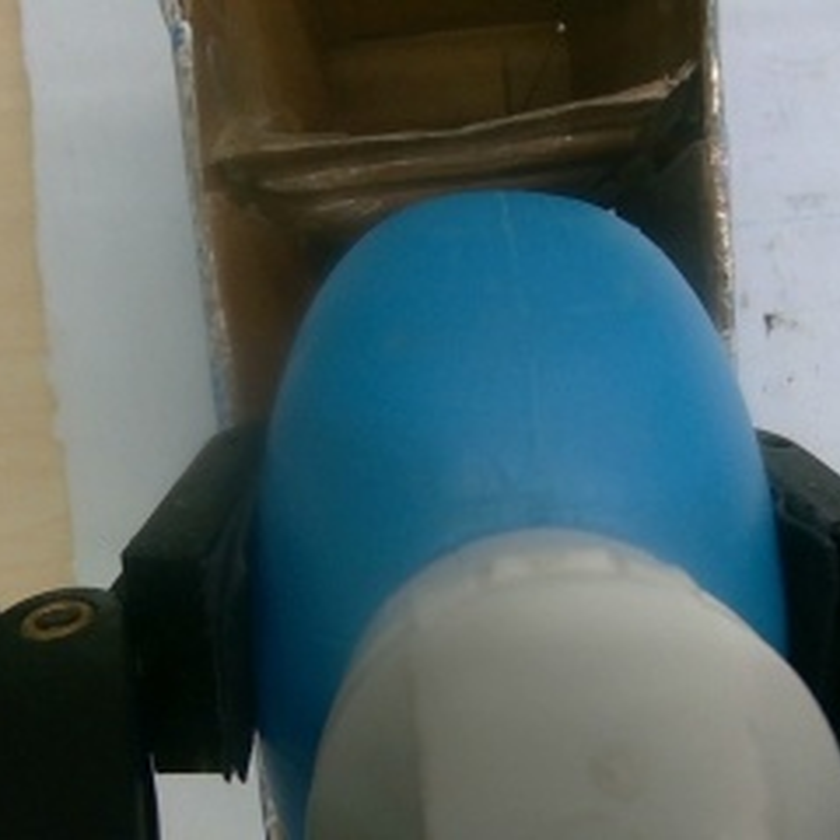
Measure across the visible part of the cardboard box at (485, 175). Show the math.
Physical size: about 10.3 cm
Edges: (196, 211), (717, 148)
Size in the image = sqrt((717 - 196)^2 + (211 - 148)^2) = 525 px
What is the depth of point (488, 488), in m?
0.074
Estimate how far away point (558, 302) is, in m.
0.087
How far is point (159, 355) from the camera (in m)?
0.332
